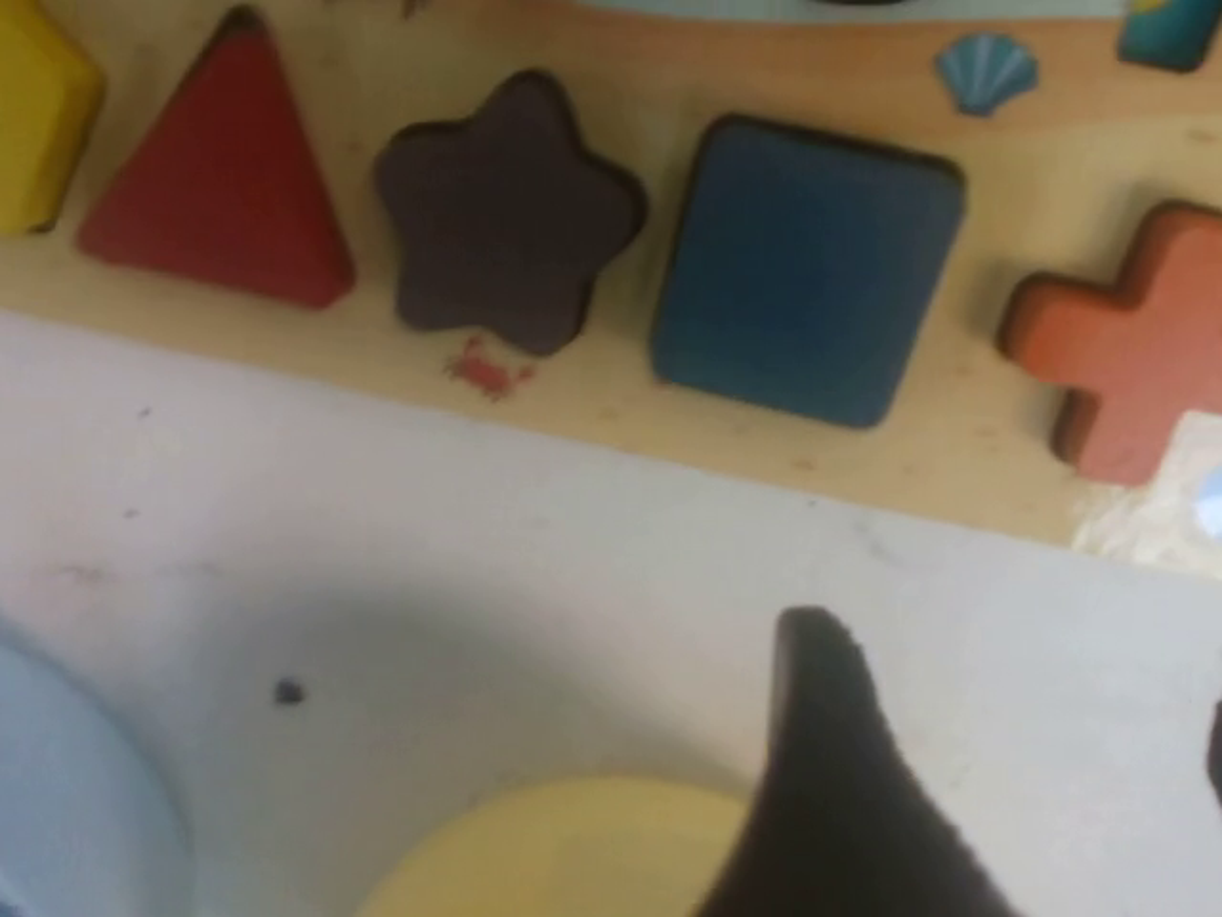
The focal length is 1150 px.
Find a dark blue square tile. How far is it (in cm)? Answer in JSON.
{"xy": [802, 268], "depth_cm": 14.9}
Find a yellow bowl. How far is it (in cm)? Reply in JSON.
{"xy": [556, 849], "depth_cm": 19.4}
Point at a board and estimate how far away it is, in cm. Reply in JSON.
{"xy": [802, 461], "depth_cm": 16.7}
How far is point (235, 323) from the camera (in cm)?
16.9
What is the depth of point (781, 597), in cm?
17.8
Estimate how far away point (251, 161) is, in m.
0.16
